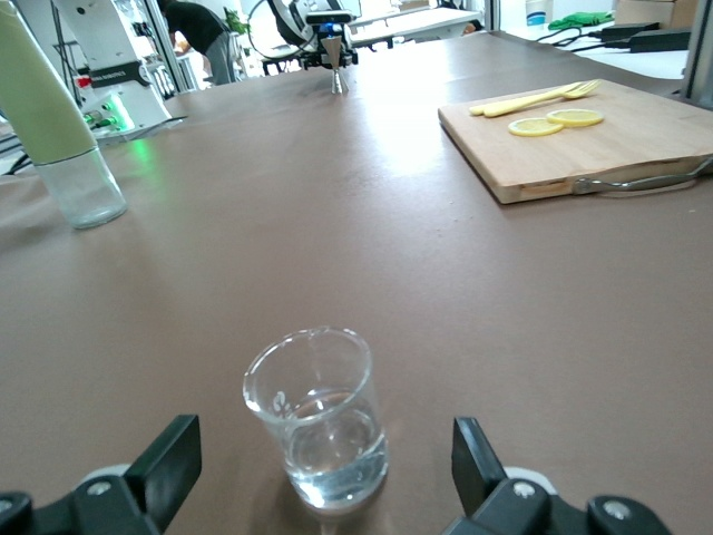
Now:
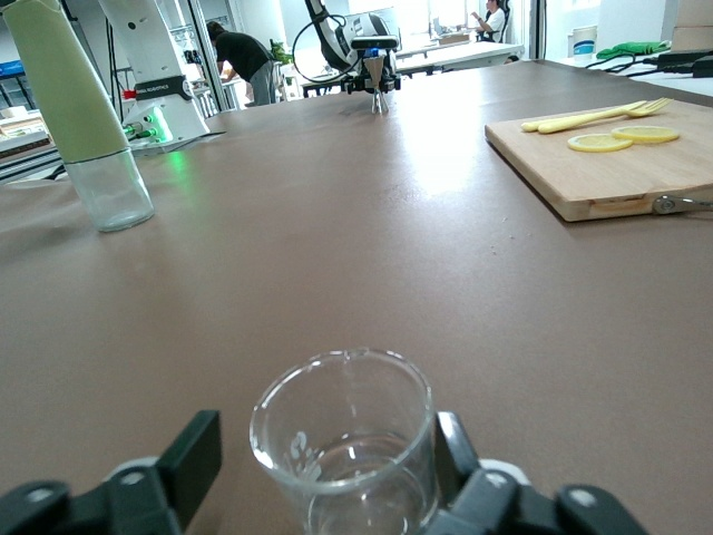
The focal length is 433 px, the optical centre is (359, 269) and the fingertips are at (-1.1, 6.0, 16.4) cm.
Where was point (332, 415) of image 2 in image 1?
[302, 379]
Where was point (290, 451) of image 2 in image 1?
[273, 406]
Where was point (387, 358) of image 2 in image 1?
[342, 333]
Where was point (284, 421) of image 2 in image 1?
[267, 384]
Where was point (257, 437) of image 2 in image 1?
[249, 393]
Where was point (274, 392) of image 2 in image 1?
[258, 363]
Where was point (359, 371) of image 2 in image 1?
[321, 344]
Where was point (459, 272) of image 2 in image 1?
[409, 254]
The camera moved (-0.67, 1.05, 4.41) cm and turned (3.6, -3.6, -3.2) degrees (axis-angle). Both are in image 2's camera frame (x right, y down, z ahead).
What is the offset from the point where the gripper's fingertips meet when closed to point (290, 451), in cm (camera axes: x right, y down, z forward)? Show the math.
Same point in image 1: (273, 406)
Lens distortion: small, but the point shifts too little to triangulate reliably
Depth ≈ 16.0 cm
Right of the camera = (x - centre x) × depth / focal length = (290 - 359) × 16.0 / 433 = -2.5 cm
Down from the camera = (y - centre y) × depth / focal length = (451 - 269) × 16.0 / 433 = 6.7 cm
Offset = (right, down, depth) - fingertips = (-2.5, 6.7, 16.0) - (-1.1, 6.0, 16.4) = (-1.4, 0.7, -0.4) cm
Between the fingers? yes
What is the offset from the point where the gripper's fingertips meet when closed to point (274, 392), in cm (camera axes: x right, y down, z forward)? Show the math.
Same point in image 1: (258, 363)
Lens distortion: small
Without the rotation = (258, 363) rotated by (-3.6, 3.6, 3.2) degrees = (279, 385)
Shift in y = 385 - 392 = -7 px, too small to triangulate
Depth ≈ 16.0 cm
Right of the camera = (x - centre x) × depth / focal length = (274 - 359) × 16.0 / 433 = -3.1 cm
Down from the camera = (y - centre y) × depth / focal length = (392 - 269) × 16.0 / 433 = 4.5 cm
Offset = (right, down, depth) - fingertips = (-3.1, 4.5, 16.0) - (-1.1, 6.0, 16.4) = (-2.0, -1.5, -0.4) cm
Between the fingers? maybe
